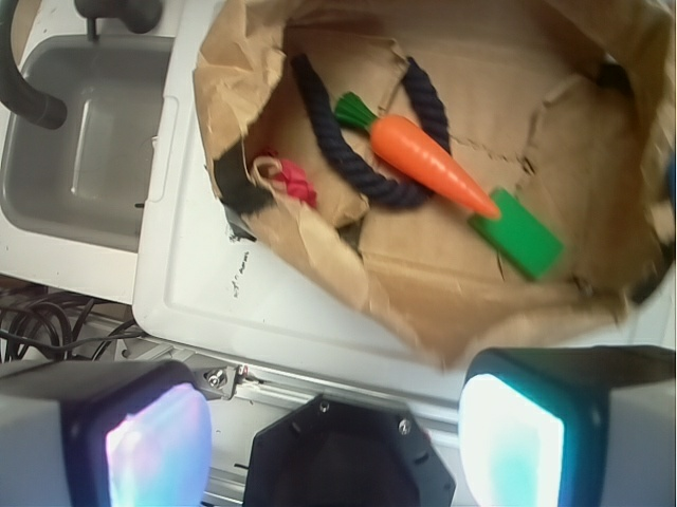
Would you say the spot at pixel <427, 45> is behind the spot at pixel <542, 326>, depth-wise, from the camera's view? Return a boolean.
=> true
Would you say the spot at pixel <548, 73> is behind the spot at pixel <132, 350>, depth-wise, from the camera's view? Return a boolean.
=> false
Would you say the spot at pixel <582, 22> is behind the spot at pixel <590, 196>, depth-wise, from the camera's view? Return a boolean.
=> false
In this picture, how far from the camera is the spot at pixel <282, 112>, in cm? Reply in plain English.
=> The camera depth at the spot at pixel <282, 112> is 25.4 cm.
